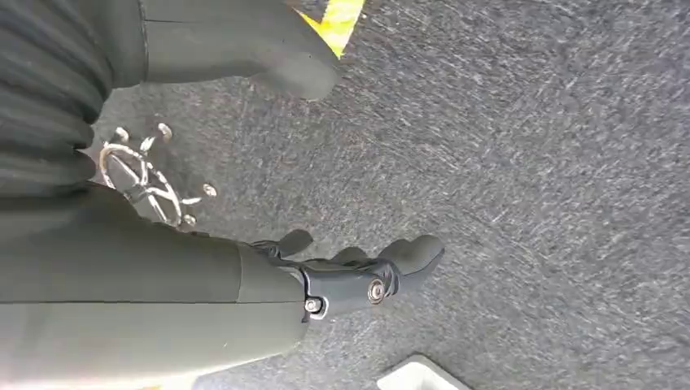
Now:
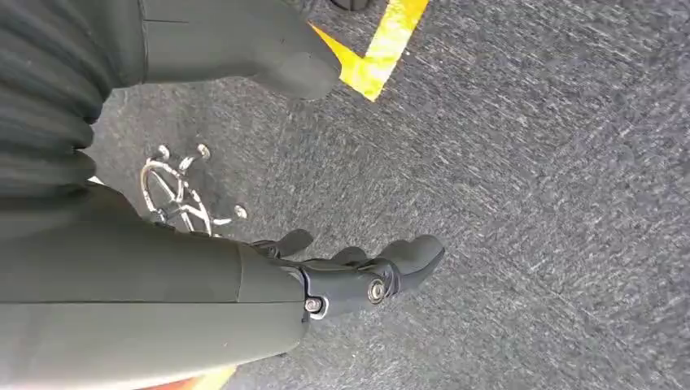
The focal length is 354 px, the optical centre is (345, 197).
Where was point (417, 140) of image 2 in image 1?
[379, 104]
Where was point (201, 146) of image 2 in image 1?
[162, 125]
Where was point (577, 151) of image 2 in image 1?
[528, 105]
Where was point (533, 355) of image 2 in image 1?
[498, 301]
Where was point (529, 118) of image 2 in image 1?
[483, 75]
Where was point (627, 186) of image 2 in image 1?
[574, 136]
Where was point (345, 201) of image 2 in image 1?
[313, 171]
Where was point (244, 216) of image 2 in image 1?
[214, 194]
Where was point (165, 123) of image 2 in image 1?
[119, 102]
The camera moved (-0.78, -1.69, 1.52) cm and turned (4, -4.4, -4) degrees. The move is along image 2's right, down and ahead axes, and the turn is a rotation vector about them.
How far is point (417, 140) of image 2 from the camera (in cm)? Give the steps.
Match in image 1: (379, 104)
Lens distortion: small
Without the rotation = (379, 104) rotated by (-4, 4.4, 4) degrees = (411, 133)
Shift in y = 133 - 140 = -7 px, too small to triangulate
Depth by eye ≈ 69.6 cm
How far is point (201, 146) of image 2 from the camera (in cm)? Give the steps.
Match in image 1: (162, 125)
Lens distortion: small
Without the rotation = (162, 125) rotated by (-4, 4.4, 4) degrees = (201, 141)
Shift in y = 141 - 146 = -5 px, too small to triangulate
Depth by eye ≈ 105.9 cm
